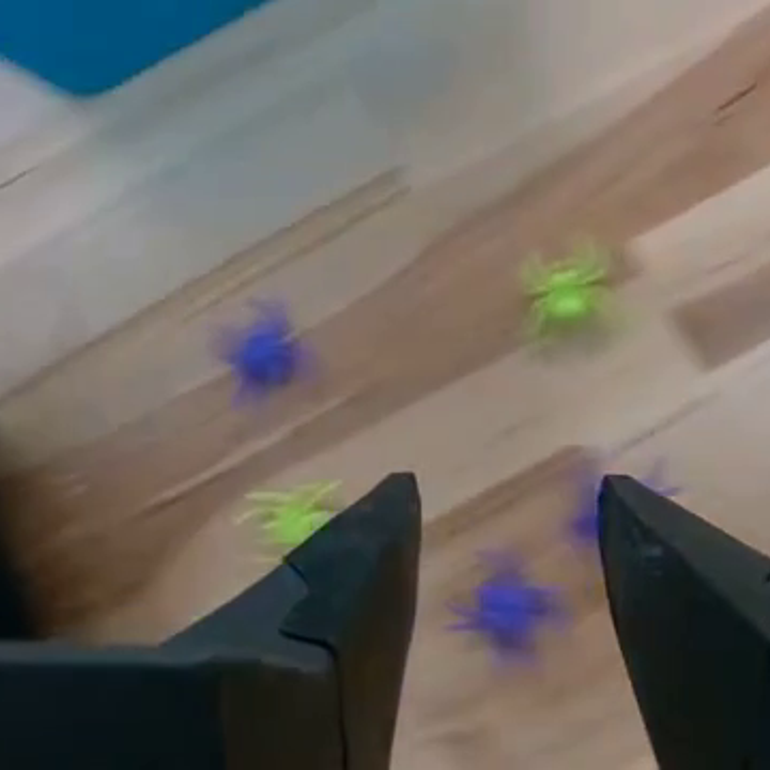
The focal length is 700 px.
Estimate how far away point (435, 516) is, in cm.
20.1
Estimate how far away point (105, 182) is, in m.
0.226
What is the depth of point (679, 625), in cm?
7.8
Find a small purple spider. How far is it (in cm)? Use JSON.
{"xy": [262, 351], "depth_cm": 21.3}
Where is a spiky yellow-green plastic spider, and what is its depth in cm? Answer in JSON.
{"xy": [565, 285], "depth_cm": 20.4}
